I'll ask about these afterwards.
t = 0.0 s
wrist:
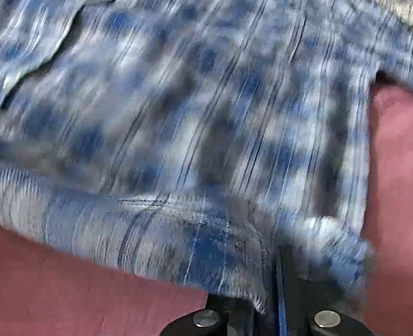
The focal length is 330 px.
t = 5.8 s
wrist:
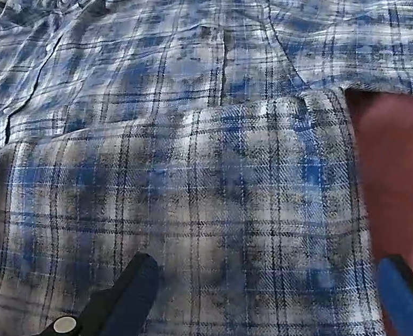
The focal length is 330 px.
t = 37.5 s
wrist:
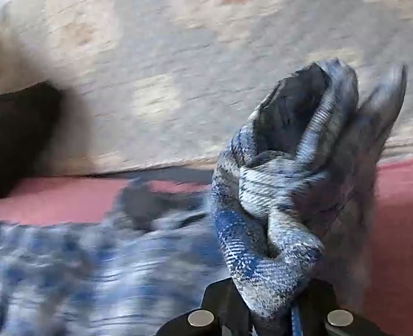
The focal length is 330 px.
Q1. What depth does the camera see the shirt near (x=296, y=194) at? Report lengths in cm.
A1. 9.6 cm.

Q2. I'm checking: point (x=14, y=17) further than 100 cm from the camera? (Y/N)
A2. N.

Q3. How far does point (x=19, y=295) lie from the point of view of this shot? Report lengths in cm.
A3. 30.0 cm.

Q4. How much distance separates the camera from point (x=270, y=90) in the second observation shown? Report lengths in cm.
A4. 20.6 cm.

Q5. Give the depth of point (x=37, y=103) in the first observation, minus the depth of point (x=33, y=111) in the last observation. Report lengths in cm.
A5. -32.4 cm.

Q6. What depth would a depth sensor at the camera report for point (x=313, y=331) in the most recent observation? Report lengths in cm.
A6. 7.3 cm.

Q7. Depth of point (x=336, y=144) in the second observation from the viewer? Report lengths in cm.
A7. 13.6 cm.

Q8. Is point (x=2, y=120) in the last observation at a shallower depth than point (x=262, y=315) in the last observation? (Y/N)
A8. N.

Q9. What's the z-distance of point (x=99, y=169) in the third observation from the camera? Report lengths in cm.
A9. 53.7 cm.

